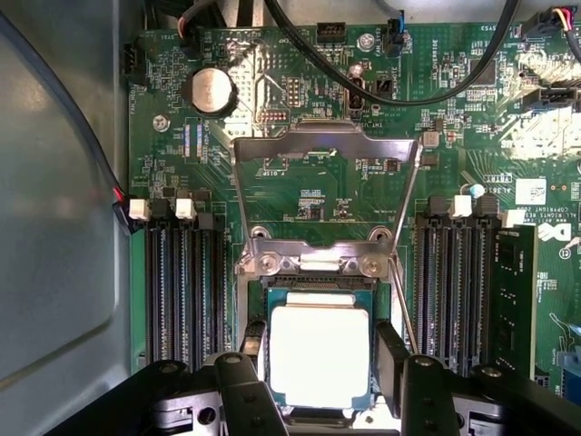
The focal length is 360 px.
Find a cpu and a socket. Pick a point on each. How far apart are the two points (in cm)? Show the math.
Cpu: pixel (319, 350), depth ≈ 14.5 cm
Socket: pixel (317, 282), depth ≈ 16.0 cm
Offset in the image plane ≈ 2.5 cm
Depth offset = 16.0 - 14.5 = 1.5 cm
Total distance = √(offset in the image plane² + depth offset²) = √(2.5² + 1.5²) = 2.9 cm
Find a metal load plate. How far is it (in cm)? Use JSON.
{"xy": [322, 144], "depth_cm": 11.1}
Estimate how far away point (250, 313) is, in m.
0.168
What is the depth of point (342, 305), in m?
0.152
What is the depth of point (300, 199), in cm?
16.5
